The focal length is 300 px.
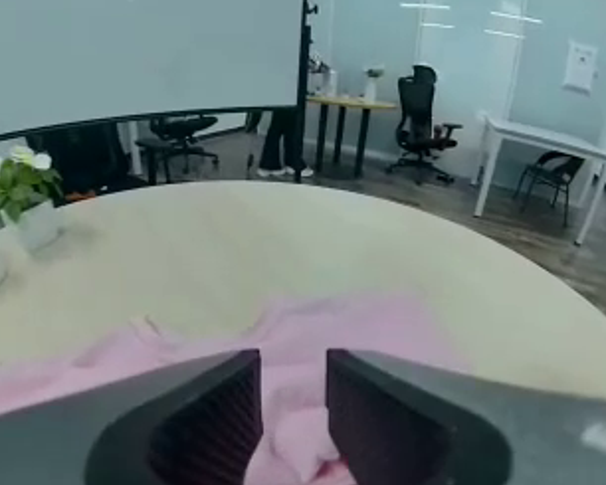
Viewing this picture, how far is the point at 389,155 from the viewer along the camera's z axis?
11.585ft

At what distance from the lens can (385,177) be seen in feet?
9.811

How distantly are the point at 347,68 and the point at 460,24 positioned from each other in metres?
1.392

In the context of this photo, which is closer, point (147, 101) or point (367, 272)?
point (367, 272)

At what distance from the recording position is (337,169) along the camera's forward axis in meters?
3.083

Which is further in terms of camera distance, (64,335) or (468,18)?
(468,18)

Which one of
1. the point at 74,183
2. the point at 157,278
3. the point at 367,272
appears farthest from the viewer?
the point at 74,183

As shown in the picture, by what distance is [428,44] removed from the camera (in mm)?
2724

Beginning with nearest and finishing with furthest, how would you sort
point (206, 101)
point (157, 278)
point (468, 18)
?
point (157, 278) → point (206, 101) → point (468, 18)

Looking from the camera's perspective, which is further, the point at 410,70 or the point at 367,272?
the point at 410,70

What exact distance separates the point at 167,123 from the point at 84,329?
279.0 cm

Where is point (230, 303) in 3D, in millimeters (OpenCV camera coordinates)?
(-79, 69, 326)

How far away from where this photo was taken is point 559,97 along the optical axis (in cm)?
232.0

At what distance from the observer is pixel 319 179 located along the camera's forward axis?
278.5 centimetres

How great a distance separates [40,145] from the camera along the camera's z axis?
987 millimetres

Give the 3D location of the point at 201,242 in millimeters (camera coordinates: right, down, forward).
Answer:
(-148, 2, 423)

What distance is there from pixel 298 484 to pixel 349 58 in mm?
3877

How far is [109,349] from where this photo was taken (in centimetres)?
23.5

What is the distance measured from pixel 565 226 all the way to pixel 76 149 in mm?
3662

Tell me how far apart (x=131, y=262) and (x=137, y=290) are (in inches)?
2.41

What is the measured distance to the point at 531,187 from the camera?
2.430m

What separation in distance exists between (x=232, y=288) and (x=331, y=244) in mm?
167

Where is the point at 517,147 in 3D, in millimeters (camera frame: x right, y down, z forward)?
(2314, -959, 2726)
